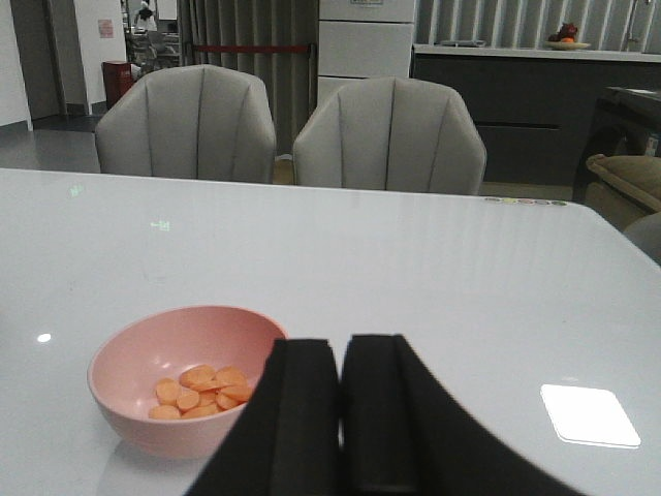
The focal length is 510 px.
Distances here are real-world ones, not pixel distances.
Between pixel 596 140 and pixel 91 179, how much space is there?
1.59 metres

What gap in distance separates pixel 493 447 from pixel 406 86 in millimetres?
1261

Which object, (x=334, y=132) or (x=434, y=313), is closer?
(x=434, y=313)

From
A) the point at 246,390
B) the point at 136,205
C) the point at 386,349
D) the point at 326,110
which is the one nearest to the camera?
the point at 386,349

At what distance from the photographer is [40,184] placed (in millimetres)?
897

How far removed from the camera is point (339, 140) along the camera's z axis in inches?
49.23

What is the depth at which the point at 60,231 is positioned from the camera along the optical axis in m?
0.70

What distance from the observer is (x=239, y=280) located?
0.58m

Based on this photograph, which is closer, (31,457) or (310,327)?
(31,457)

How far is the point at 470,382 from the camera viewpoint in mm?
426

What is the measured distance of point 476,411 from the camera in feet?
1.29

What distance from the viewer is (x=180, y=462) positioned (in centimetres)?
34.2

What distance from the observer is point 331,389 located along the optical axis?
0.308ft

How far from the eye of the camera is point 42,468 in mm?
335

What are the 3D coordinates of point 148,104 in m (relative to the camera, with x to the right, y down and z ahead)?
(-0.457, -0.335, 1.308)

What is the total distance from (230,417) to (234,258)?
1.115ft

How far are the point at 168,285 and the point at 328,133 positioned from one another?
0.75m

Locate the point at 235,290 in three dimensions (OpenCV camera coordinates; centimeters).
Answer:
(-10.0, 6.1, 56.2)

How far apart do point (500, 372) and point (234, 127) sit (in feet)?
3.35

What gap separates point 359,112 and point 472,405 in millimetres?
961

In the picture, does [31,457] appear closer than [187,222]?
Yes

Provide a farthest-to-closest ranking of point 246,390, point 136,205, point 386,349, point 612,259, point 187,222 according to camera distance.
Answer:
point 136,205 → point 187,222 → point 612,259 → point 246,390 → point 386,349

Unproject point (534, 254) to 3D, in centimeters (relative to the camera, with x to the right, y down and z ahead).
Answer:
(27.1, 2.4, 66.8)
